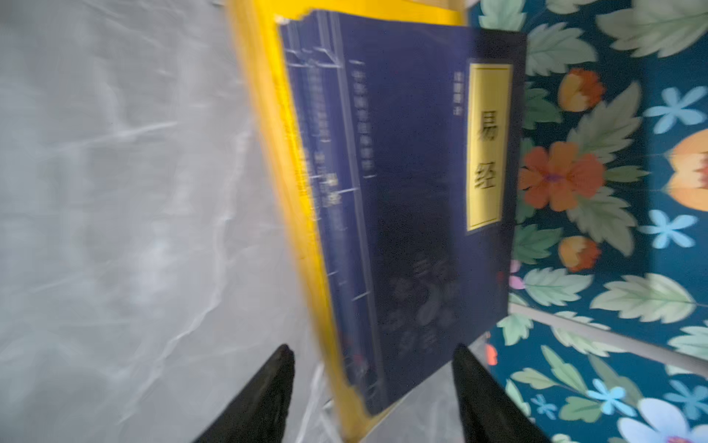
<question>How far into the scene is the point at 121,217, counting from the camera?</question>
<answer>127 mm</answer>
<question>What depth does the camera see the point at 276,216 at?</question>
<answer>173 mm</answer>
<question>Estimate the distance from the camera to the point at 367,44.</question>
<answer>111 mm</answer>
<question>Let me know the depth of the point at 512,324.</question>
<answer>350 mm</answer>
